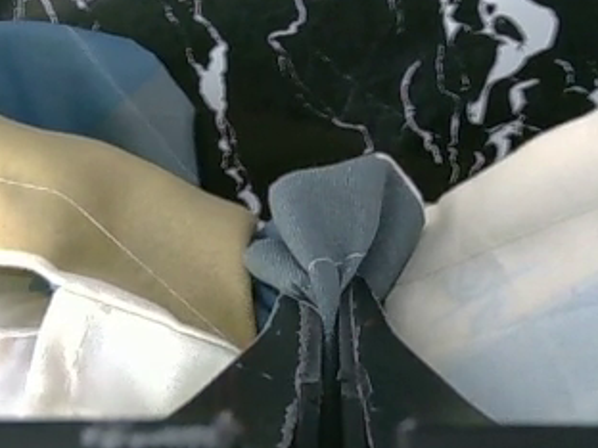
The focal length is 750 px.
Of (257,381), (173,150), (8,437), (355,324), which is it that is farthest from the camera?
(173,150)

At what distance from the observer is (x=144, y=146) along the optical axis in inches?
11.50

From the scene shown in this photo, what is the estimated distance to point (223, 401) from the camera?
0.086 metres

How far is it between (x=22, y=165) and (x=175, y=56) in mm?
149

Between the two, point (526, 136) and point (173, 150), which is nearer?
point (526, 136)

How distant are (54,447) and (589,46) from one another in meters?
0.272

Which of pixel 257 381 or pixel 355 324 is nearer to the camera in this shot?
pixel 257 381

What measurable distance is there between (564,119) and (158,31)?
0.569 feet

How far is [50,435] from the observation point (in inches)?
1.38

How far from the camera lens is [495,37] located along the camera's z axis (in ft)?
0.913

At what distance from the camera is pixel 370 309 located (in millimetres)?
121

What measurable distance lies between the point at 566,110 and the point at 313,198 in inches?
6.02

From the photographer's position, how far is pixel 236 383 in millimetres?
92

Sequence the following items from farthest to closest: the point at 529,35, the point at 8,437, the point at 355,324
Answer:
the point at 529,35
the point at 355,324
the point at 8,437

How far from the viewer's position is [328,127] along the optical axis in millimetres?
304

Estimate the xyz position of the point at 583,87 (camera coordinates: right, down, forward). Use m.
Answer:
(0.105, -0.051, 0.270)

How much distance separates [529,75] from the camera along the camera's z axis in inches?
10.85

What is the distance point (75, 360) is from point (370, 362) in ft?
0.298

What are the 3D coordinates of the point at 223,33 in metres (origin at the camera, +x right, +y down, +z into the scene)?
(-0.032, -0.080, 0.315)

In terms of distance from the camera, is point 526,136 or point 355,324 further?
point 526,136

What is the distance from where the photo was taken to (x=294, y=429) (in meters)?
0.077

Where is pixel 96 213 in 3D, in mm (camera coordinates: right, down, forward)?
(-49, -3, 186)

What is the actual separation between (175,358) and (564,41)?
19.0cm
